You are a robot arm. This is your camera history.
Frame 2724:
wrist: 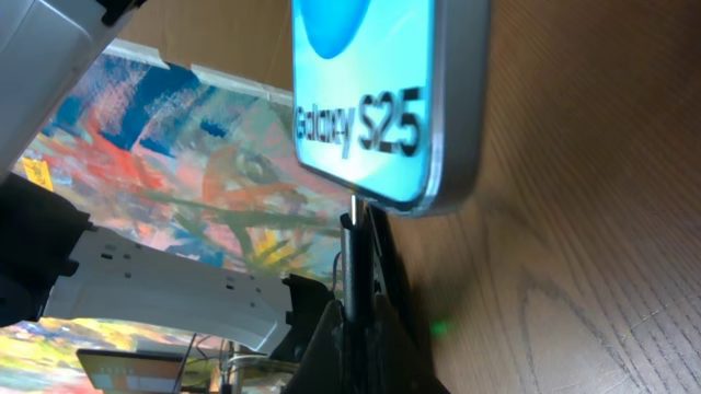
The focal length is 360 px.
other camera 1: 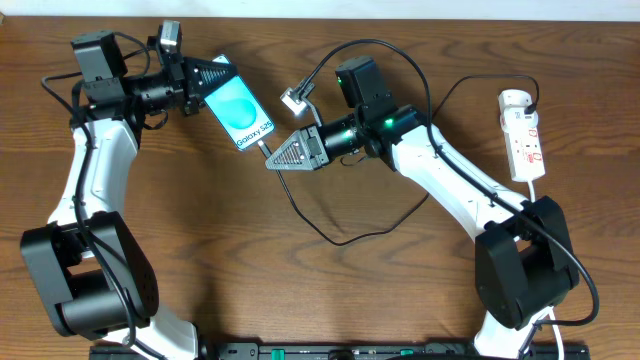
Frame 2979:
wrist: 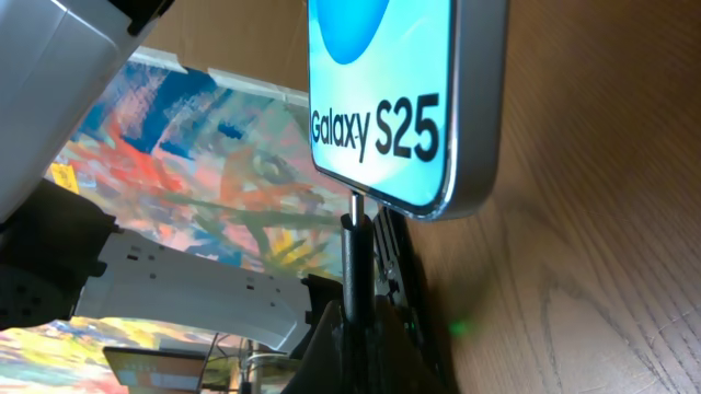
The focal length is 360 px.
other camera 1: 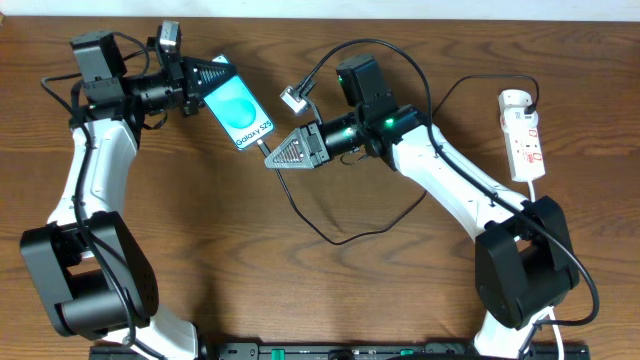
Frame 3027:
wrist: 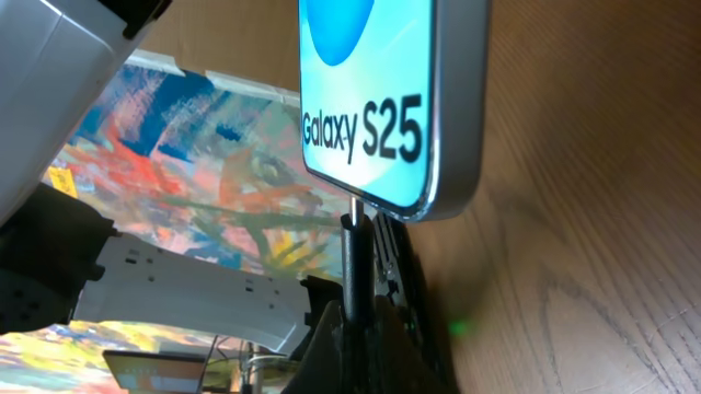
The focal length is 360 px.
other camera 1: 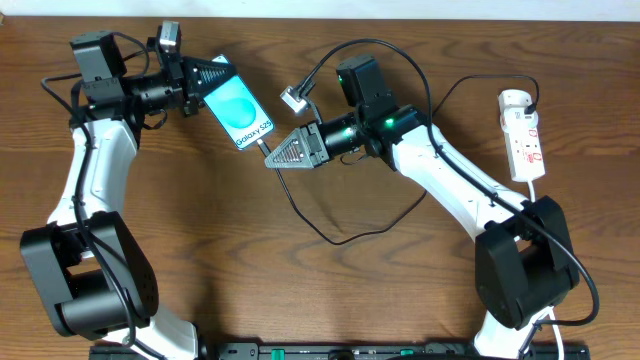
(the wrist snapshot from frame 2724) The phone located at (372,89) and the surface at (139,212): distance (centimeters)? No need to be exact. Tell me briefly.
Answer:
Roughly 117 cm.
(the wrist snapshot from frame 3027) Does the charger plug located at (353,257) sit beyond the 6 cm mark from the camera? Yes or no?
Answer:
yes
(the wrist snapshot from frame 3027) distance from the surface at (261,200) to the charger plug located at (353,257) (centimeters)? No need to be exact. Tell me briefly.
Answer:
About 101 cm.
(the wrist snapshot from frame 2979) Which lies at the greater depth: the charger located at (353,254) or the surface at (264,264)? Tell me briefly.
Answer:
The surface at (264,264) is deeper.
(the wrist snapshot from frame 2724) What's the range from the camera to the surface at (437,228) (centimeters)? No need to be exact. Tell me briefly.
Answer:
It's roughly 42 cm from the lens.
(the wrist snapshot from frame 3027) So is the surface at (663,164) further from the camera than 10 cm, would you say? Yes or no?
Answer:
yes
